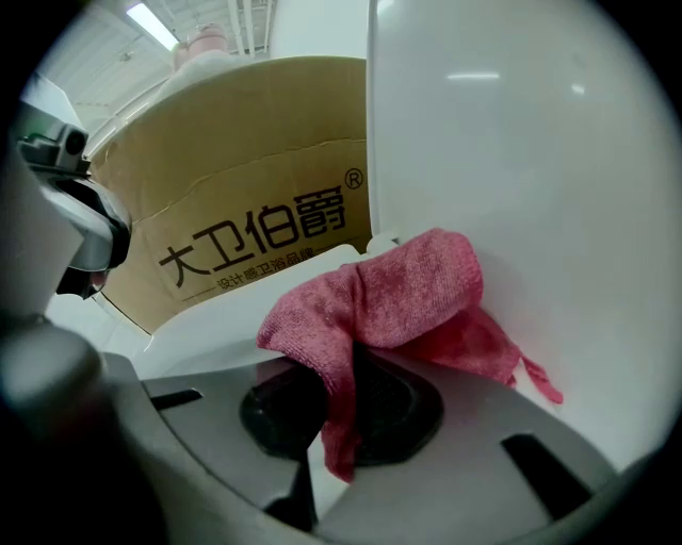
<question>Is the spot at pixel (315, 363) more remote from the camera than the spot at pixel (263, 264)? True or false?</question>
<answer>False</answer>
<question>Let me check the distance from the cloth at (394, 293) to the spot at pixel (382, 224). Answer in centimetres. Roughly is fine. Tell me briefly.</question>
<answer>Approximately 10 centimeters.</answer>
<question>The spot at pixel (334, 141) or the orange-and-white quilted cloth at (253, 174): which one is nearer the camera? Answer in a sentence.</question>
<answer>This photo doesn't show any orange-and-white quilted cloth.</answer>
